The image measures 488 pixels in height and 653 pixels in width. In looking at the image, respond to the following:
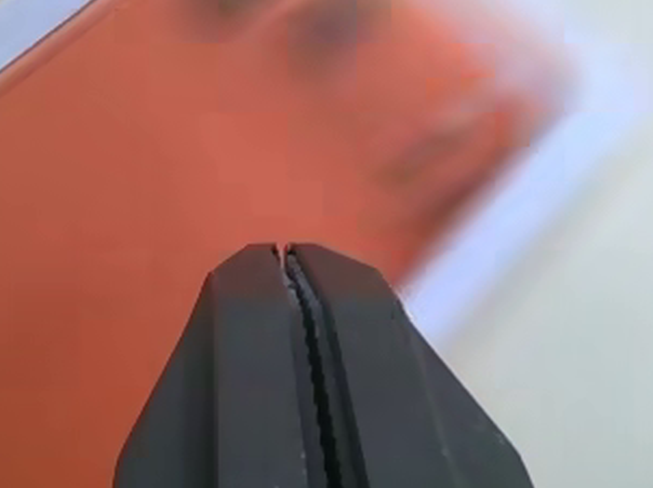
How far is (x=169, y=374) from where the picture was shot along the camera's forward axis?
0.072 m

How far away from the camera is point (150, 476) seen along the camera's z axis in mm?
64

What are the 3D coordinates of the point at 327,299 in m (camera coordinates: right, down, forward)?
(0.000, 0.005, 0.079)

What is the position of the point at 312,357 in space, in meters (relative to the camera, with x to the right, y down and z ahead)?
(-0.001, 0.010, 0.075)

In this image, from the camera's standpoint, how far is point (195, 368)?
7.2cm

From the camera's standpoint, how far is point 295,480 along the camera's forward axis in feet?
0.202

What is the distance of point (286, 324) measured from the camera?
0.075 meters

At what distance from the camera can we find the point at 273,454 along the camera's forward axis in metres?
0.063

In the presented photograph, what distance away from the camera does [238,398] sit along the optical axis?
0.067 meters

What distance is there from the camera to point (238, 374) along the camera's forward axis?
0.069 metres

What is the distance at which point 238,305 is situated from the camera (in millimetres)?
77
